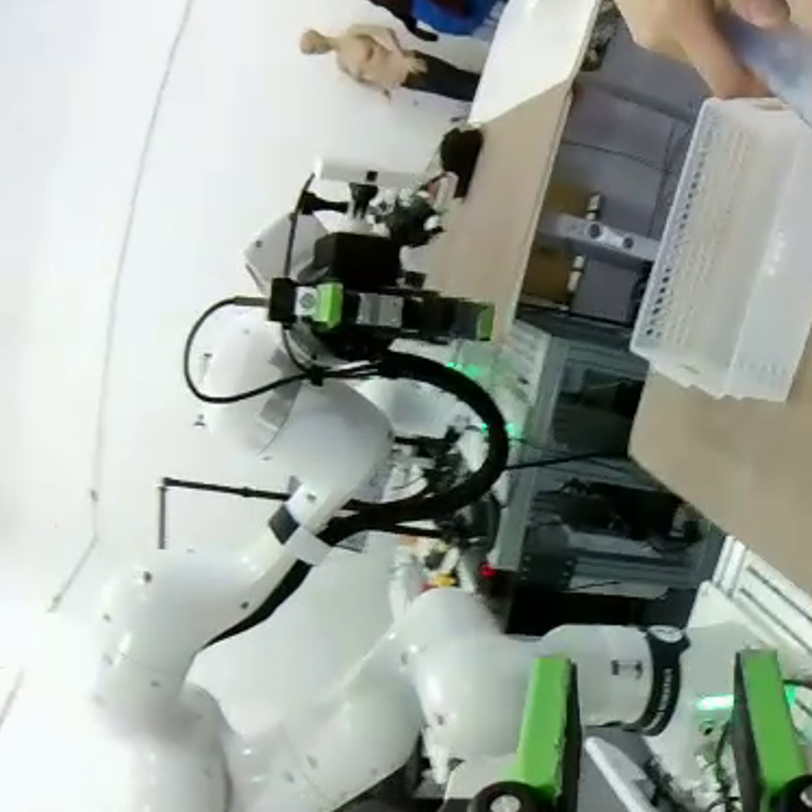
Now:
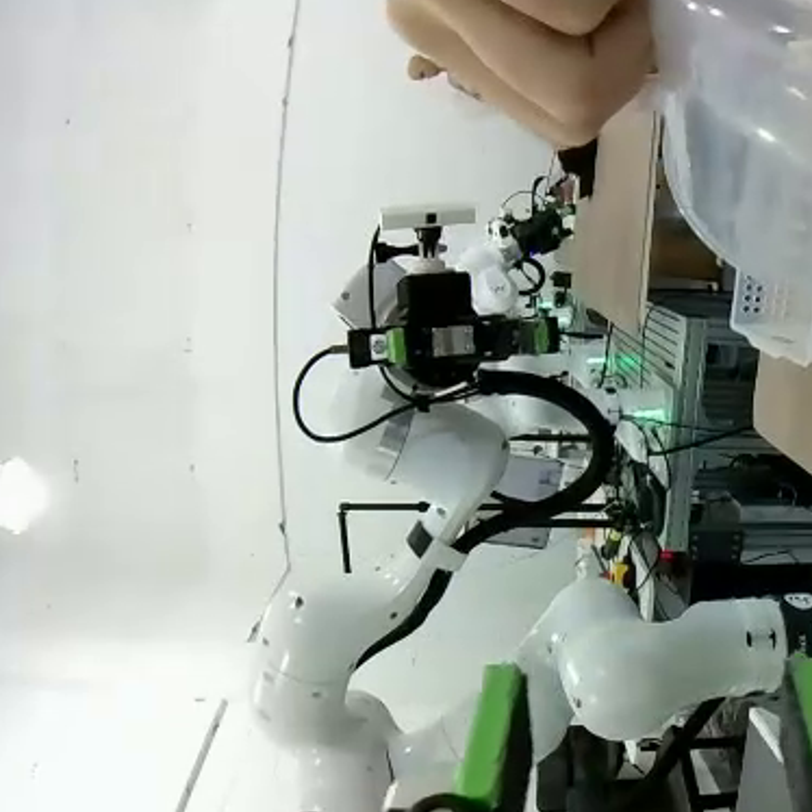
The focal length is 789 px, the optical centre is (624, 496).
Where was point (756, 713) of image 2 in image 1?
[594, 743]
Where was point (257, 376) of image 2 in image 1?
[87, 336]
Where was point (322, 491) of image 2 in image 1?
[138, 465]
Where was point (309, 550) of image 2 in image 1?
[120, 525]
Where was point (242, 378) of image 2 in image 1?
[75, 335]
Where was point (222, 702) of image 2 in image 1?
[18, 674]
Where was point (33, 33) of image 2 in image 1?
out of view
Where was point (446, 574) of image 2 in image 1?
[306, 566]
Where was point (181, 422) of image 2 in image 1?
[8, 372]
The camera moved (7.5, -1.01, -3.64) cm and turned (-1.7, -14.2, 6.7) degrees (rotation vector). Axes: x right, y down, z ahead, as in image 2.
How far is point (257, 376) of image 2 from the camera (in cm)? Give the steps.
Same point in image 1: (87, 336)
Lens distortion: too large to triangulate
Depth ≈ 447.1 cm
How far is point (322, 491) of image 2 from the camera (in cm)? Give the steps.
Same point in image 1: (138, 465)
Lens distortion: too large to triangulate
Depth ≈ 479.9 cm
